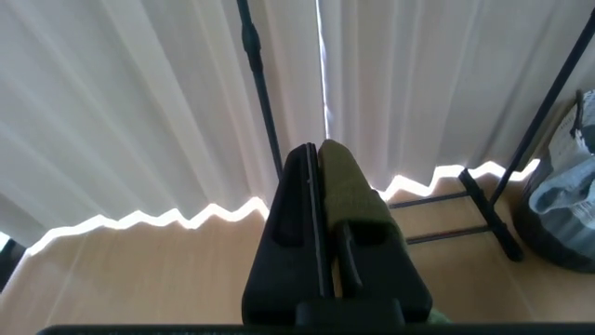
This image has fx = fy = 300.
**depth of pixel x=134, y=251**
1327 millimetres.

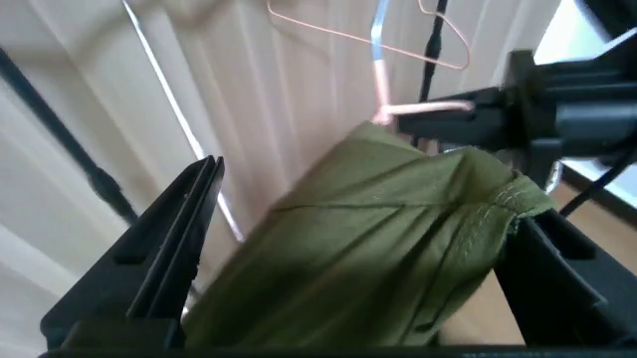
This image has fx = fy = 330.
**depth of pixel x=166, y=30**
588 millimetres.

